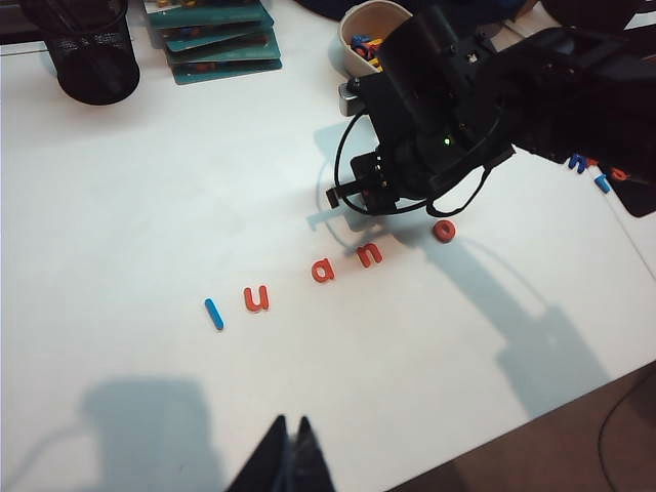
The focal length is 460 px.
What's the spacing between the jaw tips and the hooked orange-red letter near <251, 306>? Spell it out.
=> Three hundred sixty-six millimetres
